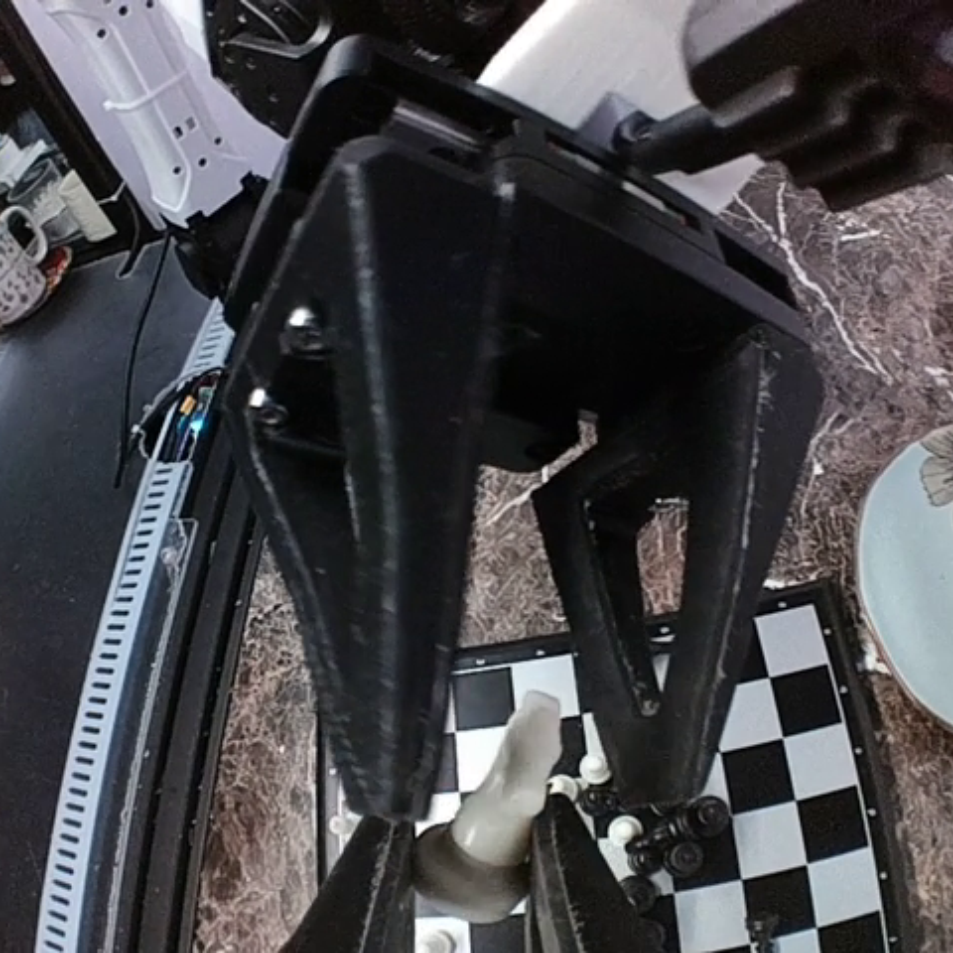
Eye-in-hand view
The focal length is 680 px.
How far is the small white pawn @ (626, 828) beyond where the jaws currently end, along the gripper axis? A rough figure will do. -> 0.12 m
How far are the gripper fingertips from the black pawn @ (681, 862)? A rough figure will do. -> 0.21 m
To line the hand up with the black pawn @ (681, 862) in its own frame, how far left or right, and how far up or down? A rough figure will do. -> Right 0.09 m / down 0.17 m
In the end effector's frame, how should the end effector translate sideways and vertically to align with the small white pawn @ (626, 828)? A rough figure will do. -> Right 0.07 m / down 0.17 m
